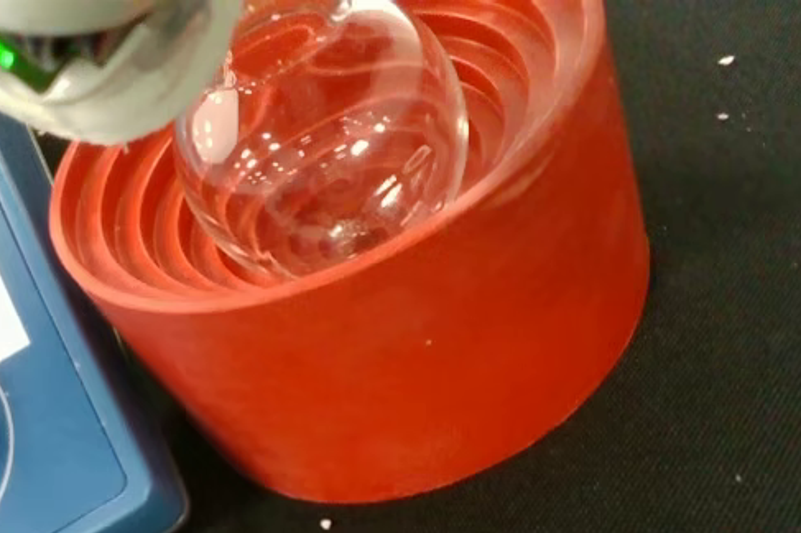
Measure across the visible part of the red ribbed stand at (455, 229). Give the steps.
Physical size ≈ 8.2 cm
Edge pixels: (148, 364), (628, 154)
Apparent size = √((628 − 148)² + (364 − 154)²) = 524 px
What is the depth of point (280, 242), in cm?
16.4
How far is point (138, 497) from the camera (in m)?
0.152
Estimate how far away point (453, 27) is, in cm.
17.7
